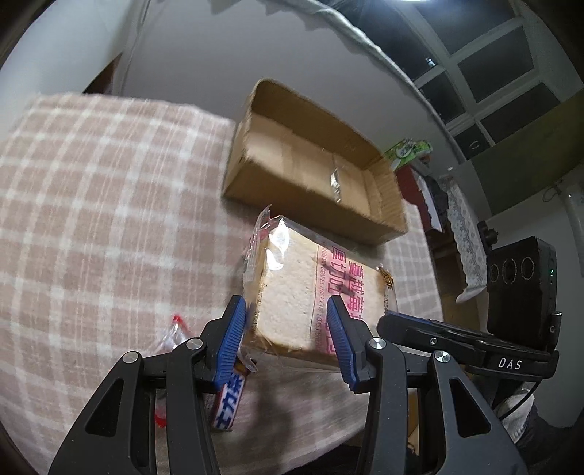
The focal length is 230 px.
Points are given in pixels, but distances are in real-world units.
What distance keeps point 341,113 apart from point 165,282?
79.4cm

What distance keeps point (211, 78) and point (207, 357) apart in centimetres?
72.0

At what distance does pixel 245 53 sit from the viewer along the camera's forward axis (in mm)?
451

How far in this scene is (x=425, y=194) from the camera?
0.887 metres

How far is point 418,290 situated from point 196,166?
0.432 meters

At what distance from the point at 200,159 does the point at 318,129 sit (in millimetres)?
191

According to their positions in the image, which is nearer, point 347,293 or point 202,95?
point 347,293

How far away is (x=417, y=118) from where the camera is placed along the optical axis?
2.286 ft

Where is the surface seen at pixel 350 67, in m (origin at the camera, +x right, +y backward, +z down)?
(0.193, -0.513, -0.539)

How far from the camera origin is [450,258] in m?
1.328

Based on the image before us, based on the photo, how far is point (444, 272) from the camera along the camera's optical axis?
134.8cm

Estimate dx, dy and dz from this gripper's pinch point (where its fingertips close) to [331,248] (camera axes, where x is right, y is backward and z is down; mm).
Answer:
(27, -7, -31)

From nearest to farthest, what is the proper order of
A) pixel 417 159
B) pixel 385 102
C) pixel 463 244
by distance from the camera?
pixel 385 102
pixel 417 159
pixel 463 244

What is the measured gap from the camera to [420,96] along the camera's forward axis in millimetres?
592

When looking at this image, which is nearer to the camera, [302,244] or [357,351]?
[357,351]

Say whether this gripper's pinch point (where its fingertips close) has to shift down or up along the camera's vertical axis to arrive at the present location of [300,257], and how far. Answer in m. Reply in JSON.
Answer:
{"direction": "up", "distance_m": 0.027}

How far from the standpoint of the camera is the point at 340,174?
0.340 m

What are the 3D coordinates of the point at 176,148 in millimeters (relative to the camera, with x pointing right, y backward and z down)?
(-118, -202, -99)

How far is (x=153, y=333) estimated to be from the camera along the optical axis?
0.139 metres

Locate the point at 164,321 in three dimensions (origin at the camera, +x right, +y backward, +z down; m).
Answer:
(-0.095, -0.147, 0.061)

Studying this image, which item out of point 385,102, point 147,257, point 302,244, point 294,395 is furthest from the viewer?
point 385,102

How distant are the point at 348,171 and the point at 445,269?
1.482 metres

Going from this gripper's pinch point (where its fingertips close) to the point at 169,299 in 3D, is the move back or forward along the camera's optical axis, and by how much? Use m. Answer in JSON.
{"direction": "forward", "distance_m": 0.026}

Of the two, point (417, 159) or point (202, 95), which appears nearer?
point (202, 95)

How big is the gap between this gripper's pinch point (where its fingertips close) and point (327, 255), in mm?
37

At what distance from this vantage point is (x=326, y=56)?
480mm

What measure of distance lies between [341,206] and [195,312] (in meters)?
0.168
